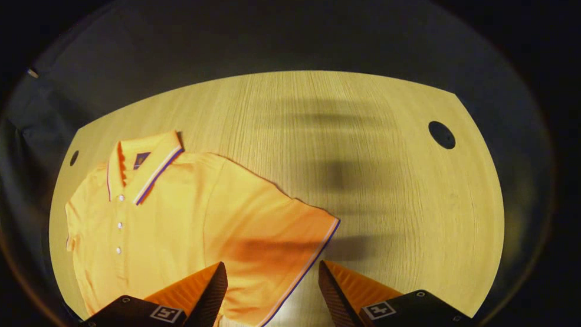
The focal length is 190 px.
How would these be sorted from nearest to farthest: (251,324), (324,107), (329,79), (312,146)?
1. (251,324)
2. (312,146)
3. (324,107)
4. (329,79)

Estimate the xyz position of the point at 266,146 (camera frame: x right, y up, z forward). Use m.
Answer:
(-0.026, 0.021, 0.209)

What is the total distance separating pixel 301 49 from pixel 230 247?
305 mm

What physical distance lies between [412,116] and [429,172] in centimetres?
9.7

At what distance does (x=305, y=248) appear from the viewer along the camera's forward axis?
157 millimetres

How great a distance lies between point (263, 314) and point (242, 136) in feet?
0.716

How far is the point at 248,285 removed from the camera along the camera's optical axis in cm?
13.3

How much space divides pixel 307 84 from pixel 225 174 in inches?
7.55

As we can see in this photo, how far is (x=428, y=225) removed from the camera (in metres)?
0.154

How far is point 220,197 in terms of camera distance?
0.587 feet

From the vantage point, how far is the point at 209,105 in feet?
0.838

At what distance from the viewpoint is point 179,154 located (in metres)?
0.220

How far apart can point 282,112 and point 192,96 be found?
0.551ft

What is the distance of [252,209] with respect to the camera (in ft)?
0.569

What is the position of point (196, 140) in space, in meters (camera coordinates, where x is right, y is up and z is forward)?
(-0.119, 0.037, 0.223)

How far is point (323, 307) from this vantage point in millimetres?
128

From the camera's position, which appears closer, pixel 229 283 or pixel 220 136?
pixel 229 283

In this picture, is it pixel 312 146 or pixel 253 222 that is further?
pixel 312 146

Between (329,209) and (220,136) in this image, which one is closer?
(329,209)

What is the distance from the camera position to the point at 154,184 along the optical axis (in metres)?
0.198

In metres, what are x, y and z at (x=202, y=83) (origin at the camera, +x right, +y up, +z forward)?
(-0.153, 0.172, 0.292)

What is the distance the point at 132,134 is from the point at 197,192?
21.5cm

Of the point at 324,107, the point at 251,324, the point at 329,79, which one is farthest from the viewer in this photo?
the point at 329,79
